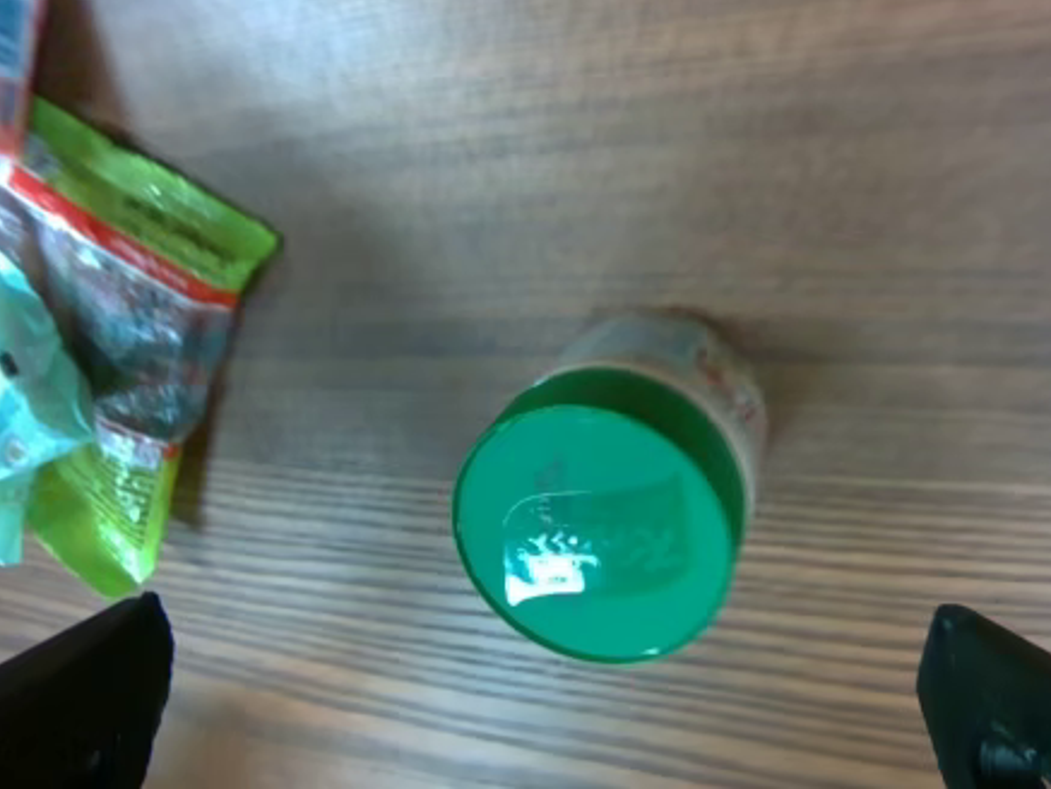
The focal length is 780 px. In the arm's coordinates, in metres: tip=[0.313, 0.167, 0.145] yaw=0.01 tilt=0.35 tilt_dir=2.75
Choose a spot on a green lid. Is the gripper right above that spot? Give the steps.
Green lid: pixel (597, 503)
Where the gripper would land: (664, 421)
Offset right in the picture ≈ -0.011 m
Offset up in the picture ≈ -0.018 m
Picture right, in the arm's axes = (cos(yaw), sin(yaw)) = (cos(0.01), sin(0.01)) = (1.000, 0.010)
Picture up, in the arm's axes = (-sin(yaw), cos(yaw)) = (-0.010, 1.000)
Move = offset right × picture right + offset up × picture up = -0.011 × (1.000, 0.010) + (-0.018) × (-0.010, 1.000) = (-0.011, -0.018) m
Target = tip + move = (0.313, 0.167) + (-0.011, -0.018) = (0.302, 0.149) m
Length of the move = √((-0.011)² + (-0.018)²) = 0.021 m
Lined up (within 0.02 m)? 0.021 ≥ 0.02, so no
